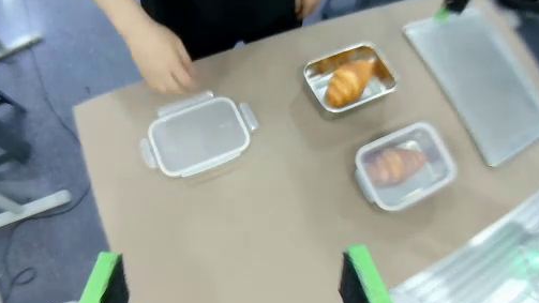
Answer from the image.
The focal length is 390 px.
> What gripper opening do I need for the bread at (349,80)? In m, please.
0.069
> Measure the straight-line distance from the tray at (318,71) to the bread at (349,80). In m, please.
0.077
